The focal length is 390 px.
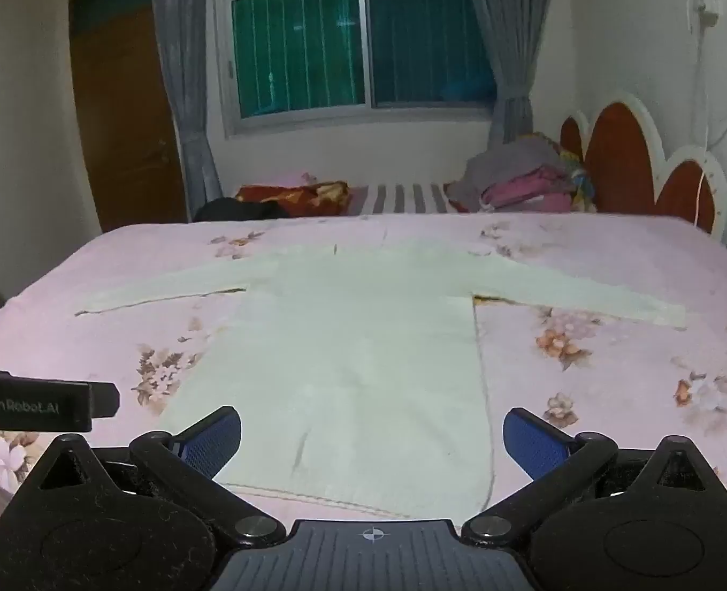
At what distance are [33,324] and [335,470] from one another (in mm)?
708

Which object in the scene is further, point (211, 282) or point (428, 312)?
point (211, 282)

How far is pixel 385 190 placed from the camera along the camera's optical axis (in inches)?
84.94

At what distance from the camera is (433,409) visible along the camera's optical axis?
0.425 m

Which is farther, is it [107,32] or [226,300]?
[107,32]

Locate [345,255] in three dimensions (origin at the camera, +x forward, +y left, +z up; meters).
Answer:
(0.772, 0.034, 0.077)

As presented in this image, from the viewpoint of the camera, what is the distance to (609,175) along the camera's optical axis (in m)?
1.488

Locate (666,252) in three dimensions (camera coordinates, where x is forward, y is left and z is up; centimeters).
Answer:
(70.5, -67.6, 10.5)

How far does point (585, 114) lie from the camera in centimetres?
172.4

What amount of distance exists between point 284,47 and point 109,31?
1.281m

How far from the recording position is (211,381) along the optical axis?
48.7 centimetres

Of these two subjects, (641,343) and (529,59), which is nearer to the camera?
(641,343)

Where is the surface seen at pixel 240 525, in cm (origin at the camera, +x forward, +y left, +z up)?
(5.5, 2.0, -3.7)

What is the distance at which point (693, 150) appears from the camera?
89.0 centimetres

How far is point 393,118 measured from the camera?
2143mm

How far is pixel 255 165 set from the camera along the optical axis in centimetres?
229.4

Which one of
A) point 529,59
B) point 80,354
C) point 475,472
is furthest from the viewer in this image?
point 529,59

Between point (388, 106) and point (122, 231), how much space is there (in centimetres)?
166.8

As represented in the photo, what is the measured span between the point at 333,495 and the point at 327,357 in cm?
20.8

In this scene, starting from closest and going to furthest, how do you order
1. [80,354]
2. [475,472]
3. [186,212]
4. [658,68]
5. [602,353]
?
[475,472] → [602,353] → [80,354] → [658,68] → [186,212]

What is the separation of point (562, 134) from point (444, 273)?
183.7 cm

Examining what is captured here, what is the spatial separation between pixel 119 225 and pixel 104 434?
2.625 meters

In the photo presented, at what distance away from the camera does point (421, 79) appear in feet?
6.716
